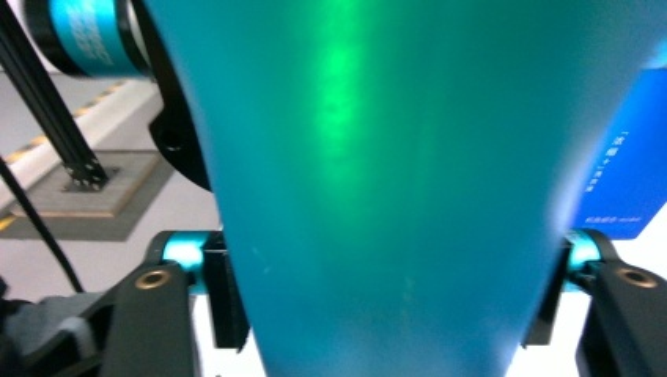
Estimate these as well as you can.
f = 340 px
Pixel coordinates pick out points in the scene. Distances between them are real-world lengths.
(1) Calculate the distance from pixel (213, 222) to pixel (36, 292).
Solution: roughly 59.0 centimetres
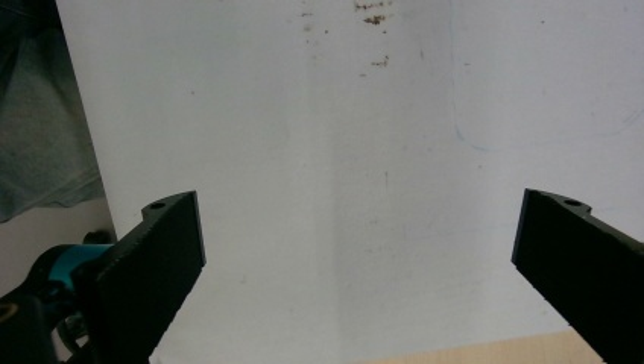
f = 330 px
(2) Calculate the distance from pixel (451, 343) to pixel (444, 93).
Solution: roughly 24.5 centimetres
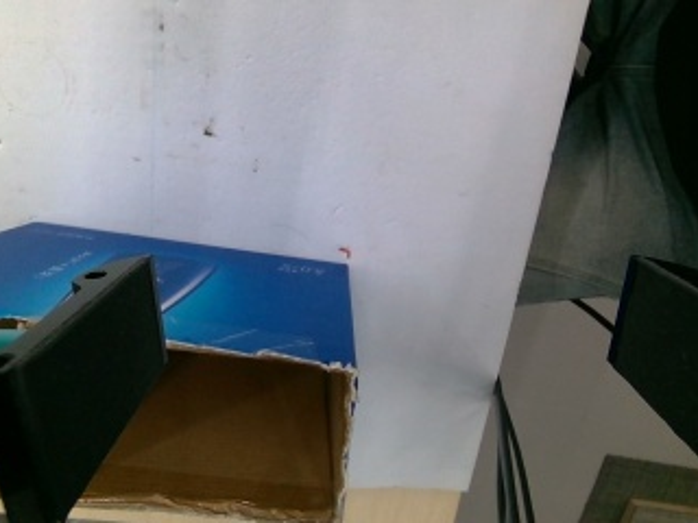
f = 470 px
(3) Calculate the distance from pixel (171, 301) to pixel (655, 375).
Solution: roughly 22.5 centimetres
